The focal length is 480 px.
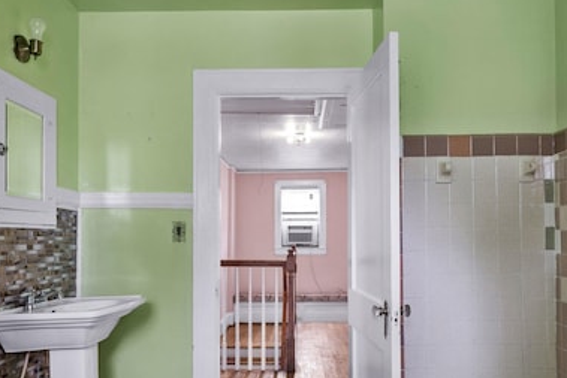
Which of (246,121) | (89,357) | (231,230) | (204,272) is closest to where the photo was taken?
(89,357)

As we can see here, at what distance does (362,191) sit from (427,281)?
0.51m

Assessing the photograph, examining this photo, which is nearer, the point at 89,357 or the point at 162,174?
the point at 89,357

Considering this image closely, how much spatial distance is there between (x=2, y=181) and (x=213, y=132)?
1.03 meters

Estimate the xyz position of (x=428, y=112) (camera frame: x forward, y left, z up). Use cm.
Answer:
(226, -67, 35)

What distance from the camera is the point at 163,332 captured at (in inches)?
99.1

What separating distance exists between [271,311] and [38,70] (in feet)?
14.9

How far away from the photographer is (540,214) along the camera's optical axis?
2.17 m

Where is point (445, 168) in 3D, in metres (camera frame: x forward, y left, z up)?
(2.21, -0.74, 0.09)

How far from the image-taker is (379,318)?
1.89 meters

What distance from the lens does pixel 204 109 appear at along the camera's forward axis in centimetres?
259

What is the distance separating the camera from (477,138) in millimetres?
2234

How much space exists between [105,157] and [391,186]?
62.5 inches

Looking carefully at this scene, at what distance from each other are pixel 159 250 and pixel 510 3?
210 centimetres

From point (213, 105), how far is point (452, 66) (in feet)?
3.96

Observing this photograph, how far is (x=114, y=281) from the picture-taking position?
2.55 meters

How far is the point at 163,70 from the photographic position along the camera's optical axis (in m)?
2.64

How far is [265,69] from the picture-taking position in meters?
2.59

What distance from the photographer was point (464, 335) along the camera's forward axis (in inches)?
84.1

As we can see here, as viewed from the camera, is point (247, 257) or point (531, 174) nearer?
point (531, 174)

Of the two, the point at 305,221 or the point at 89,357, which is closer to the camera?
the point at 89,357

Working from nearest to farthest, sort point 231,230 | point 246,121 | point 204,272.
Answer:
point 204,272 → point 246,121 → point 231,230

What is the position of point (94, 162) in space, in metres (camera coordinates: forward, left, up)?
(2.61, 1.00, 0.14)
